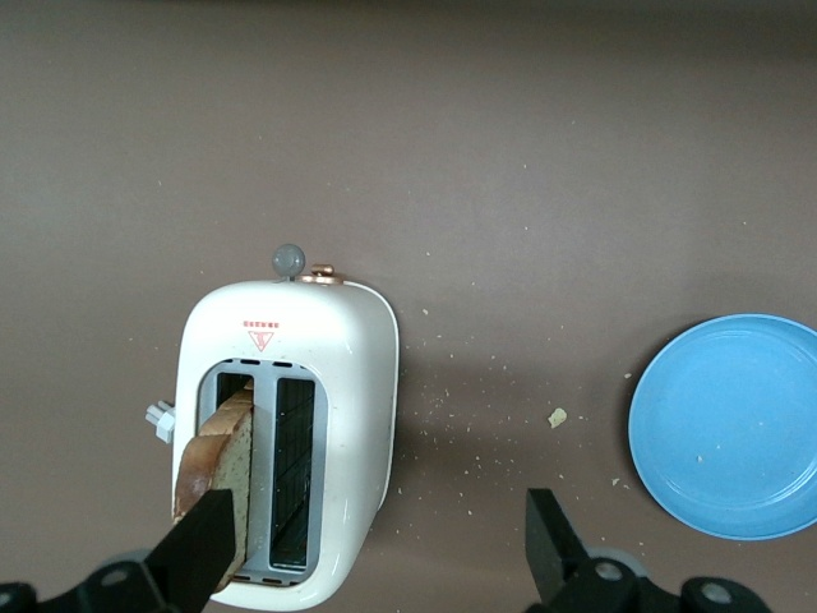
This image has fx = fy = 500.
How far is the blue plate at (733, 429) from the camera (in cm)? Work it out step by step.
True size ≈ 19.7 cm
Edge pixels: (722, 317), (722, 538)
Size in the image = 538 - 317 = 221 px
Depth = focal length · true size / size in the image = 500 · 19.7 / 221 = 44.6 cm
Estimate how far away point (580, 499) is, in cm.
46.5
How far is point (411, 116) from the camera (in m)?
0.466
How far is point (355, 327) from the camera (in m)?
0.326
